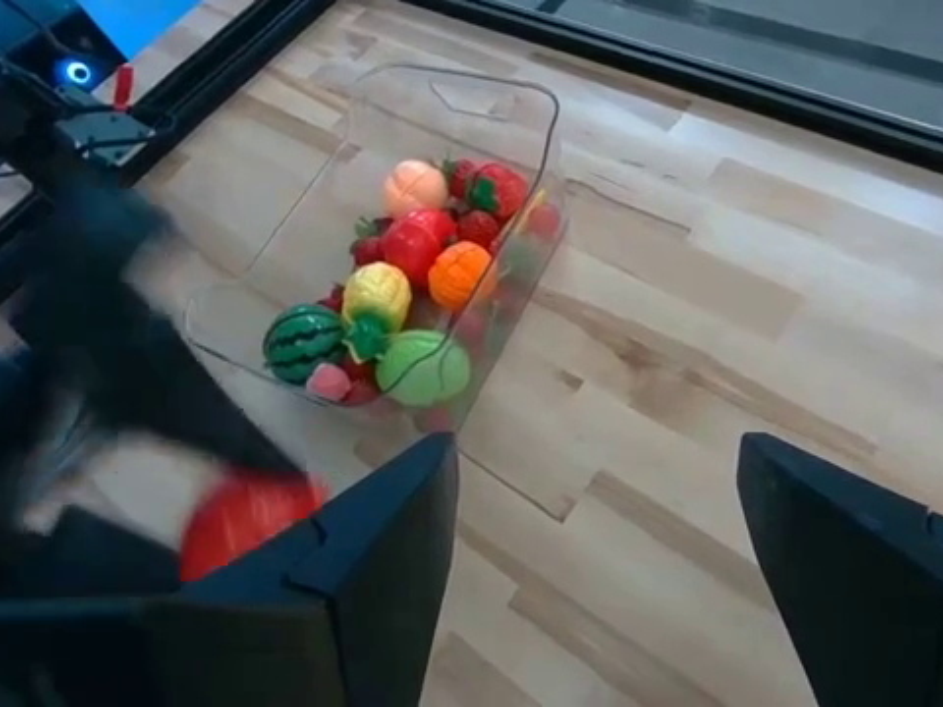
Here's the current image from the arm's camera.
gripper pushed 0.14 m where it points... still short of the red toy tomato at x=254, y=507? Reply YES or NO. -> NO.
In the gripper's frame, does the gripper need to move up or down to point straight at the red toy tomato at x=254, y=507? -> Down.
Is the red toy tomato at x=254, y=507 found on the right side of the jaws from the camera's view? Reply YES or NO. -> NO.
